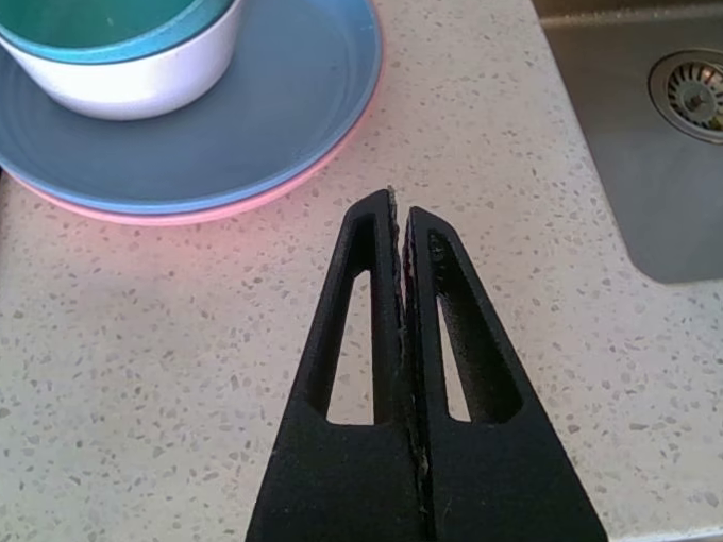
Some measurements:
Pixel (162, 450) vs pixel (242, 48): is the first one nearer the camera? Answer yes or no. yes
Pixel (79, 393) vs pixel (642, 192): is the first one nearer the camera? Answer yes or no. yes
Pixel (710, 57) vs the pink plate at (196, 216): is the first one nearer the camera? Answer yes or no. no
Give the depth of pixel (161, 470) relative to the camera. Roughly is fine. The camera is 27 cm from pixel (161, 470).
